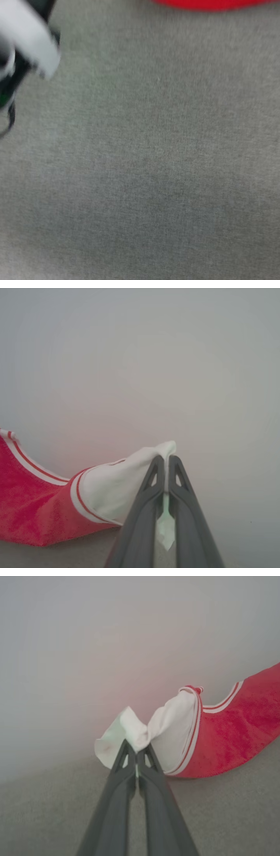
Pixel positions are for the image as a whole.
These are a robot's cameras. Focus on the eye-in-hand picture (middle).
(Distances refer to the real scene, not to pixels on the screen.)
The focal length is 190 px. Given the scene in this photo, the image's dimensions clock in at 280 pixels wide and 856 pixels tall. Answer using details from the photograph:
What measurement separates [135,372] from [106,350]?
0.056 meters

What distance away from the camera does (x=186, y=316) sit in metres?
0.234

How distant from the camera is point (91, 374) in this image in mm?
328

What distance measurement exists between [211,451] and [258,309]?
193 millimetres

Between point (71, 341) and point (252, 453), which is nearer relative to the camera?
point (252, 453)

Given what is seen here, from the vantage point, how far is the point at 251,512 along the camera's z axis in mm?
294

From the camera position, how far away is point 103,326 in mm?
285

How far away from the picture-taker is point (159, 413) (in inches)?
11.76

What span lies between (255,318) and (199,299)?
0.070 meters

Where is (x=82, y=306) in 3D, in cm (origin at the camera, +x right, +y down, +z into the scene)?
(-8.3, -17.8, 28.7)

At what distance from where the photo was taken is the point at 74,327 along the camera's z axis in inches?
12.07

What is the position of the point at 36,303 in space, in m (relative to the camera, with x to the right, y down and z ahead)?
(-0.166, -0.202, 0.324)

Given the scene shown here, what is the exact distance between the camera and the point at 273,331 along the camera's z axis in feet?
0.655

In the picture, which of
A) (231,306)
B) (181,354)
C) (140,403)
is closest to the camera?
(231,306)

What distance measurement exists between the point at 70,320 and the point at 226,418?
0.277m

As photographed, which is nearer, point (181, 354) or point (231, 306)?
point (231, 306)

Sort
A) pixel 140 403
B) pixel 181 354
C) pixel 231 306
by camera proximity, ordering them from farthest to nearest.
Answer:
pixel 140 403
pixel 181 354
pixel 231 306

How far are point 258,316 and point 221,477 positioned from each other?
8.93 inches

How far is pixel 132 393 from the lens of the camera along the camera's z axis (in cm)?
30.6

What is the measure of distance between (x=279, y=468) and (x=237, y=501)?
8.7cm

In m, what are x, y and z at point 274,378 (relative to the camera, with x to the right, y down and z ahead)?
(0.164, -0.061, 0.215)

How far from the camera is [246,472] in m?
0.275
